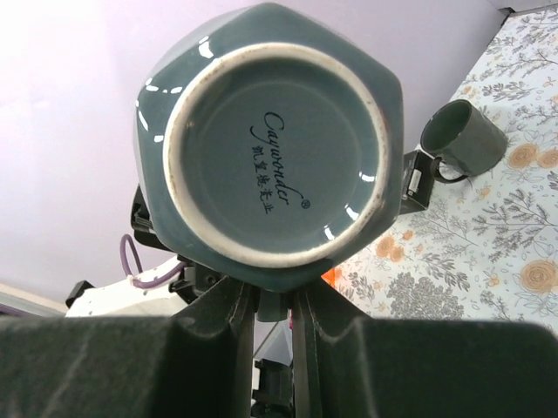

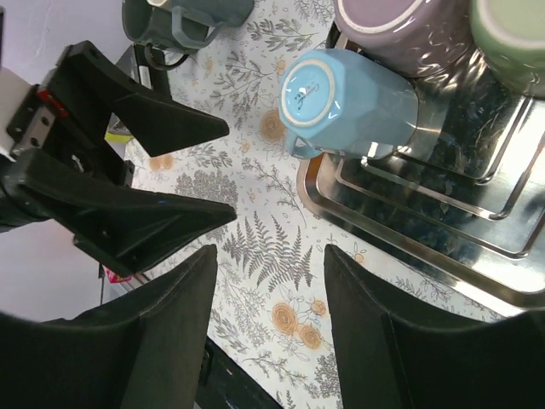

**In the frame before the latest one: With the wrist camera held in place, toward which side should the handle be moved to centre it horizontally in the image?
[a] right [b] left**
b

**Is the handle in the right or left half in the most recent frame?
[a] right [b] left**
b

